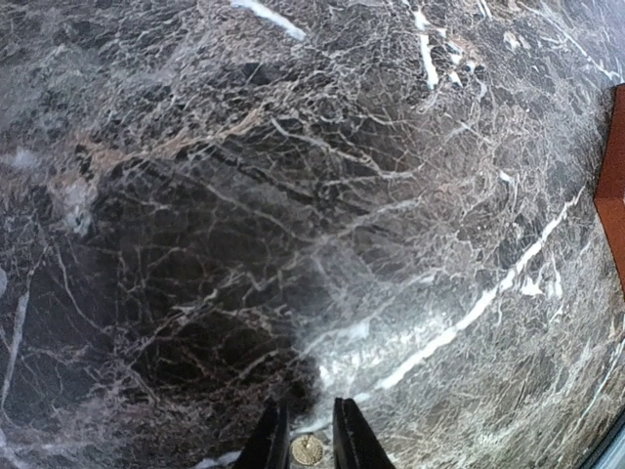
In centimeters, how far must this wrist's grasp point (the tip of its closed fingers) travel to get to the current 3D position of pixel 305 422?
1.4

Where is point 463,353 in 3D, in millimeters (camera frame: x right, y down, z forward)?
(66, 48, 123)

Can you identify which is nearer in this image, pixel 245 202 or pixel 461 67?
pixel 245 202

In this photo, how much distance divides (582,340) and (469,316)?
125 millimetres

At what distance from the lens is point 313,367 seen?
103mm

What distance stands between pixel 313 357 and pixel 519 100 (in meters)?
0.153

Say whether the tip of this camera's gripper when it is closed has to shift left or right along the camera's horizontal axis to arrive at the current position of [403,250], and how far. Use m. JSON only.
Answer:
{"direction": "right", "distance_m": 0.032}

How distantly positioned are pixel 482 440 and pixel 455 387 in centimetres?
4.7

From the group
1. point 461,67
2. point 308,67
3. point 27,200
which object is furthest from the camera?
point 461,67

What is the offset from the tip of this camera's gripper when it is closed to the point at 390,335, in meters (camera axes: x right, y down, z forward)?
(0.027, -0.019, 0.019)

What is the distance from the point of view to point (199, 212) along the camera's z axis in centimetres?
9.2

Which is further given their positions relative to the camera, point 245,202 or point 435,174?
point 435,174

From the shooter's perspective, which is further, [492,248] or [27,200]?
[492,248]

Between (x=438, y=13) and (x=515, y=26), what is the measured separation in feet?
0.212

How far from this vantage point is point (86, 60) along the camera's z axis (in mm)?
80

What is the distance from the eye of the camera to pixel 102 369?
0.083 meters

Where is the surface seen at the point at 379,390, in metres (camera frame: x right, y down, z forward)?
(0.027, 0.056, 0.110)

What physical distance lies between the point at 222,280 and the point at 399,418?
0.086m

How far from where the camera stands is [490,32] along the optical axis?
0.430ft

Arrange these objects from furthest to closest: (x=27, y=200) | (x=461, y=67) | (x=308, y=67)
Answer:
1. (x=461, y=67)
2. (x=308, y=67)
3. (x=27, y=200)

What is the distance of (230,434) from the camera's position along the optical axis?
94 millimetres

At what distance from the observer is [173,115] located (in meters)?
0.090

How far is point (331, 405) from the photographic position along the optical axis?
0.344 feet

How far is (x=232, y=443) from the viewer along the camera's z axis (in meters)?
0.095

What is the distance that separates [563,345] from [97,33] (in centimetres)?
26.5

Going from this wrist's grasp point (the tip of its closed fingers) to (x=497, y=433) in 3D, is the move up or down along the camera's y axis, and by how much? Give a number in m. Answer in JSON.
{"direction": "down", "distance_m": 0.048}

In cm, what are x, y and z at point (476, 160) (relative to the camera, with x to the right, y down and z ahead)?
(7.1, -3.1, 12.4)
